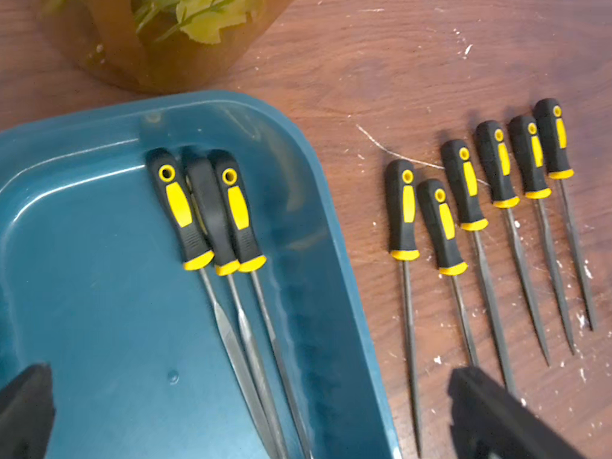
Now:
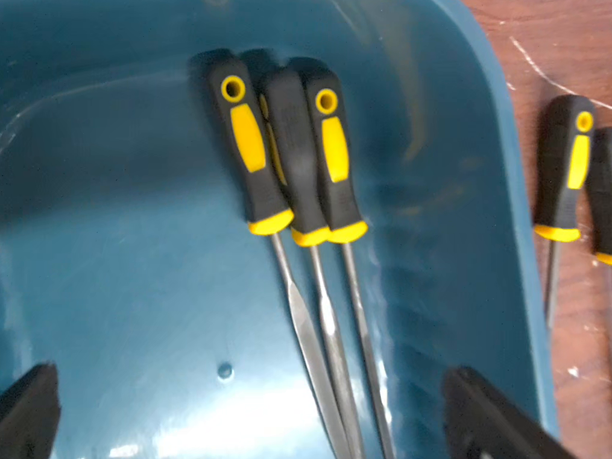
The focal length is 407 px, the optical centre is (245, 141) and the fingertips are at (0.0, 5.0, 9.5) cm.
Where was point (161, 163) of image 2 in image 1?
[121, 225]
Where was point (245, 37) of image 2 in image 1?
[176, 139]
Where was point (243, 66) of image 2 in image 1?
[173, 158]
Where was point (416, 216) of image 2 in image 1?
[299, 249]
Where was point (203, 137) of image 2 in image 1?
[149, 205]
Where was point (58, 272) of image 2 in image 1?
[50, 308]
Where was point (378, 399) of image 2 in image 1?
[288, 389]
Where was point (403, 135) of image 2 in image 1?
[283, 195]
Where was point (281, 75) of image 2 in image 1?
[198, 162]
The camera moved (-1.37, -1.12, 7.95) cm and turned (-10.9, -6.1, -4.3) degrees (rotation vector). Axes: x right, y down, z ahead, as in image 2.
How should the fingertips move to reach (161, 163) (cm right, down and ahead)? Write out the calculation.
In image 1: (121, 225)
Lens distortion: small, but non-square pixels can throw off triangulation
Depth by eye ≈ 14.9 cm
Right of the camera = (x − centre x) × depth / focal length = (161 − 245) × 14.9 / 407 = -3.1 cm
Down from the camera = (y − centre y) × depth / focal length = (163 − 141) × 14.9 / 407 = 0.8 cm
Offset = (right, down, depth) − fingertips = (-3.1, 0.8, 14.9) − (0.0, 5.0, 9.5) = (-3.1, -4.2, 5.4) cm
Between the fingers? no
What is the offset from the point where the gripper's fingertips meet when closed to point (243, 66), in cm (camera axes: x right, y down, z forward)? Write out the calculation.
In image 1: (173, 158)
Lens distortion: small
Corrected for the turn = (173, 158) rotated by (10.9, 6.1, 4.3) degrees = (218, 77)
Shift in x = 218 − 243 = -25 px
Pixels from centre = 218 − 245 = -27 px
Depth = (focal length × move right − pixels from centre × move ahead) / shift = (407 × (-1.37) − (-27) × 7.95) / (-25) = (-557.59 − (-214.65)) / (-25) = -342.94 / (-25) = 13.7 cm
Right of the camera = (x − centre x) × depth / focal length = (243 − 245) × 13.7 / 407 = -0.1 cm
Down from the camera = (y − centre y) × depth / focal length = (66 − 141) × 13.7 / 407 = -2.5 cm
Offset = (right, down, depth) − fingertips = (-0.1, -2.5, 13.7) − (0.0, 5.0, 9.5) = (-0.1, -7.5, 4.2) cm
Between the fingers? no
